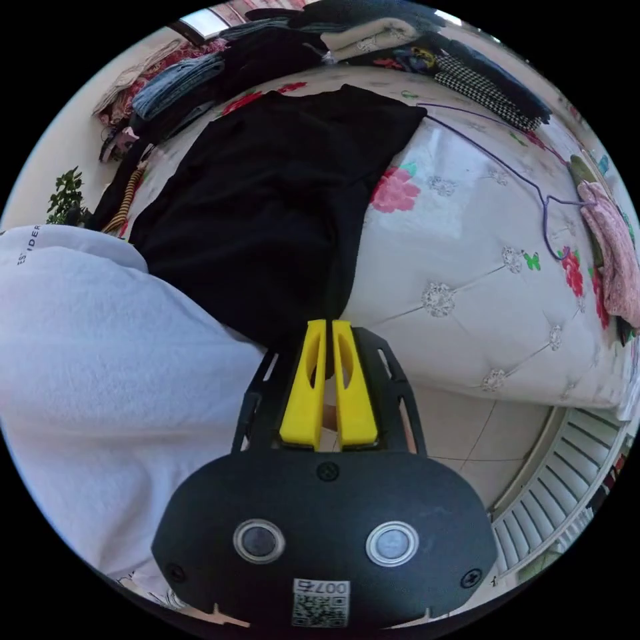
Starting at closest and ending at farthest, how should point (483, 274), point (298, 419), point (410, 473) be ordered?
point (410, 473) < point (298, 419) < point (483, 274)

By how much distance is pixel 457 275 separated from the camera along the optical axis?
16.1cm

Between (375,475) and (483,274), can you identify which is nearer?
(375,475)

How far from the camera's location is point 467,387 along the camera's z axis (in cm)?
16.7

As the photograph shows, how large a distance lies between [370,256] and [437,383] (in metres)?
0.15

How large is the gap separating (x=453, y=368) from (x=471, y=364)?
0.86 inches

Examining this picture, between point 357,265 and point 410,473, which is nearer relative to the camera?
point 410,473

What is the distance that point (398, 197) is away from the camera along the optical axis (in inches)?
6.96

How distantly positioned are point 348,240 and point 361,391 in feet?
0.52

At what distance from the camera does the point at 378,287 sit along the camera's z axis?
7.14 inches

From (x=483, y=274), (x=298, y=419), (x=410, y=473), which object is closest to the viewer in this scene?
(x=410, y=473)

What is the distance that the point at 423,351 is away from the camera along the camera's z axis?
17.1 cm

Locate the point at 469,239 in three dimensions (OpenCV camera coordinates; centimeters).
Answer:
(16.7, -9.8, 15.7)

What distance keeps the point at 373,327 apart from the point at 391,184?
17.6cm

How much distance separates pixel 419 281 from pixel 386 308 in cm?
4.5

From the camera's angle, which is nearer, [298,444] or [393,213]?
[298,444]

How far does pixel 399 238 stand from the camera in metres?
0.18

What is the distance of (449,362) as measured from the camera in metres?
0.17

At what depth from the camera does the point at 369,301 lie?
184mm

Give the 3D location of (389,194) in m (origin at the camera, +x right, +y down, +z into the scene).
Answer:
(0.080, -0.155, 0.179)

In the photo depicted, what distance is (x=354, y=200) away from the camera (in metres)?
0.18

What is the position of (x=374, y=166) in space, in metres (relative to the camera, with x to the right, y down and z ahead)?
(0.066, -0.199, 0.177)

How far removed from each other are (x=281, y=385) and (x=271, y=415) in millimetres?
15
